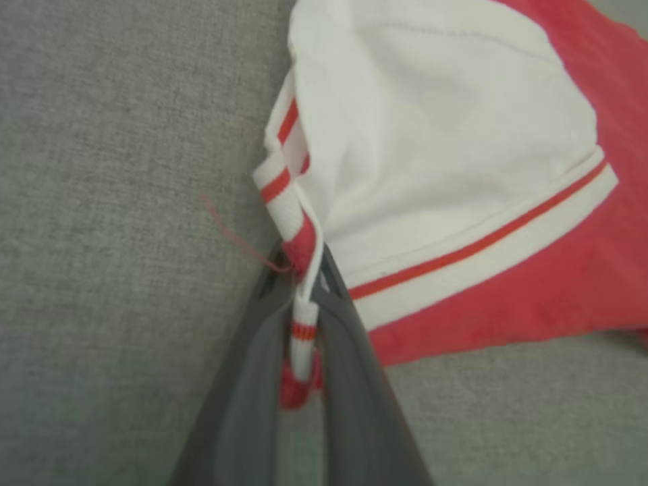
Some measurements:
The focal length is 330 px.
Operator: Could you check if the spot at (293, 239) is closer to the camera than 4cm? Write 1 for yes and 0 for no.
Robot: 0
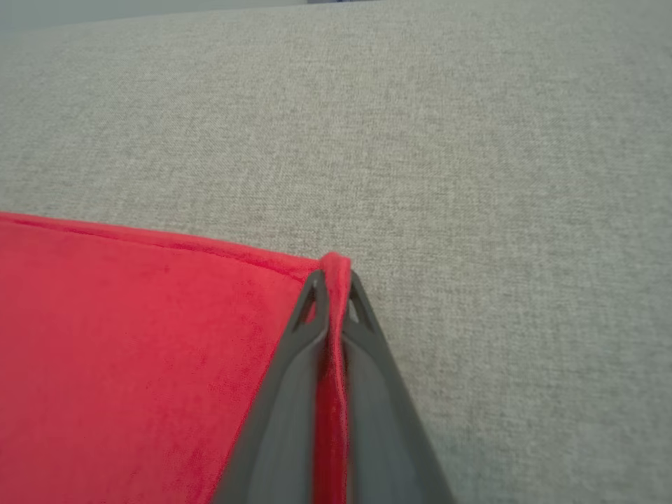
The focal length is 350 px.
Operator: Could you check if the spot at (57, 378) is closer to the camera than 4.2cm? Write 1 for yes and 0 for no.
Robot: 0
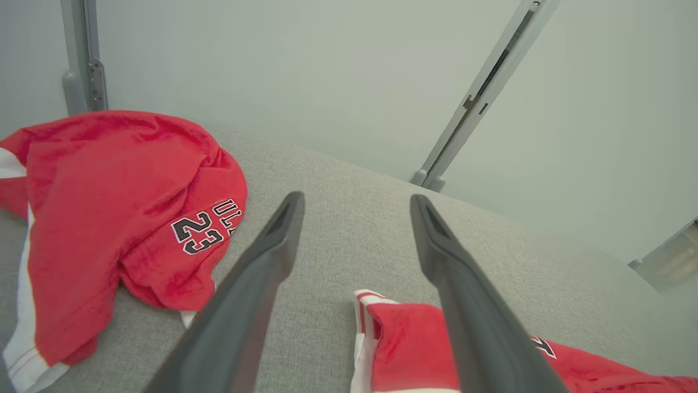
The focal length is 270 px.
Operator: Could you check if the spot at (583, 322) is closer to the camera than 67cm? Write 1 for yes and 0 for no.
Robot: 1
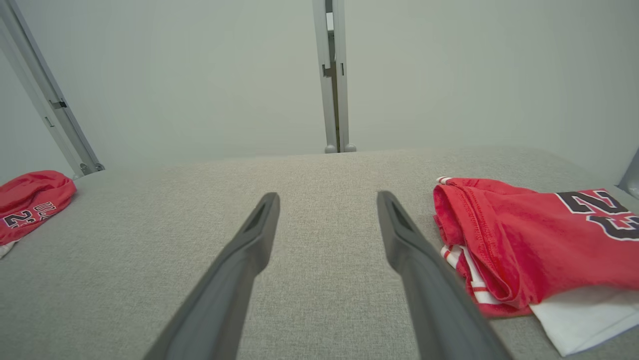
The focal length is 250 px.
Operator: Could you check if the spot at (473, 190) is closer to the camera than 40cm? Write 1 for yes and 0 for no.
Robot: 1
